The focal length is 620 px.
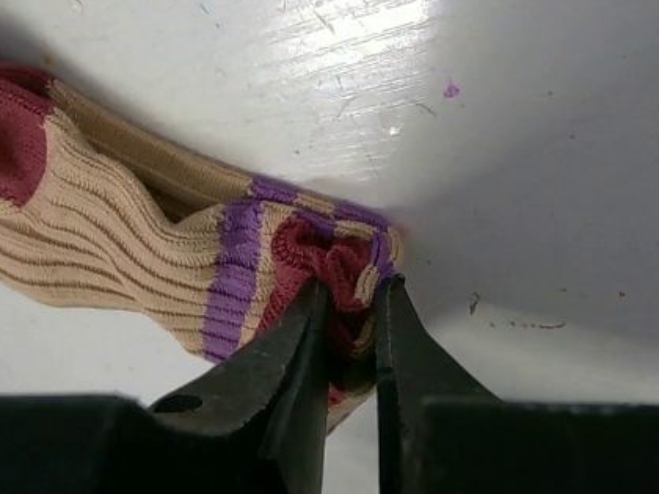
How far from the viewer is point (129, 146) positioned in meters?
0.152

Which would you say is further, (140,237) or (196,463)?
(140,237)

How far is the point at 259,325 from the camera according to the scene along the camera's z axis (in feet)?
0.545

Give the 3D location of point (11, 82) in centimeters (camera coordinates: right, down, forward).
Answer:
(-7.4, -3.8, 14.7)

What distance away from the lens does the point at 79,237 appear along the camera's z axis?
17.3 centimetres

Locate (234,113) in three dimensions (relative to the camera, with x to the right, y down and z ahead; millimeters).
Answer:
(-21, -30, 137)

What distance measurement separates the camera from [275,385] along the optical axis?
84 millimetres

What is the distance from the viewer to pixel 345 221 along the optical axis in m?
0.142

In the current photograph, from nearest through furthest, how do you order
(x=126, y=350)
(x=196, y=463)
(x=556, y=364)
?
1. (x=196, y=463)
2. (x=556, y=364)
3. (x=126, y=350)

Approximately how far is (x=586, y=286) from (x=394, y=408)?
0.077 meters

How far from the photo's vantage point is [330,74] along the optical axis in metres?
0.119

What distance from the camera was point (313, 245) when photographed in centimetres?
14.4

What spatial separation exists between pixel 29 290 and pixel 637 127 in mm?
177

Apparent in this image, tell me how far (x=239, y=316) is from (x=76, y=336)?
0.414 feet

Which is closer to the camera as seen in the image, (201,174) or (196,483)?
(196,483)

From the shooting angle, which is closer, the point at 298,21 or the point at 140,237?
the point at 298,21

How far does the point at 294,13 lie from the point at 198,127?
0.140ft

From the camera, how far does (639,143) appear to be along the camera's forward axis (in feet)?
0.341

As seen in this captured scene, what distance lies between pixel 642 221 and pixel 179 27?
10.0cm

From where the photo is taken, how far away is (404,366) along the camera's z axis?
0.293 ft

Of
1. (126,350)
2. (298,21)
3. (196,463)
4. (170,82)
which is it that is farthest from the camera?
(126,350)

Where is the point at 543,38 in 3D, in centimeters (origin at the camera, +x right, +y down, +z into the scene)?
(3.5, -3.4, 9.7)

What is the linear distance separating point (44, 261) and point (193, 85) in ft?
0.278
